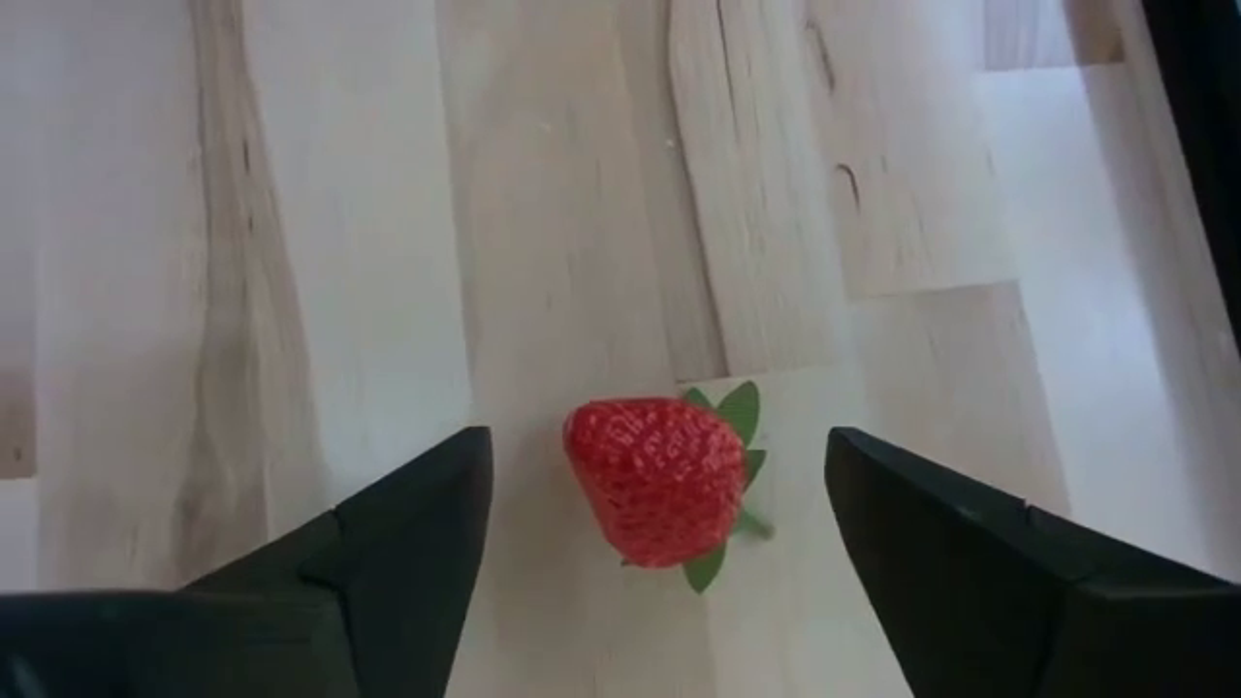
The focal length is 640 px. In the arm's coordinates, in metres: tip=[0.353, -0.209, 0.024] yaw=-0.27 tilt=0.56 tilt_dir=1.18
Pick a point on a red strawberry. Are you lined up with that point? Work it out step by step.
Red strawberry: pixel (656, 452)
Going straight down, the gripper lands at: (676, 455)
Offset right in the picture ≈ -0.004 m
Offset up in the picture ≈ 0.001 m
Picture right, in the arm's axes = (cos(yaw), sin(yaw)) = (cos(-0.27), sin(-0.27)) = (0.964, -0.267)
Picture up, in the arm's axes = (-sin(yaw), cos(yaw)) = (0.267, 0.964)
Move = offset right × picture right + offset up × picture up = -0.004 × (0.964, -0.267) + 0.001 × (0.267, 0.964) = (-0.004, 0.002) m
New position = tip + move = (0.353, -0.209) + (-0.004, 0.002) = (0.349, -0.207) m
Length of the move = √((-0.004)² + 0.002²) = 0.004 m
Lined up (within 0.02 m)? 0.004 < 0.02, so yes
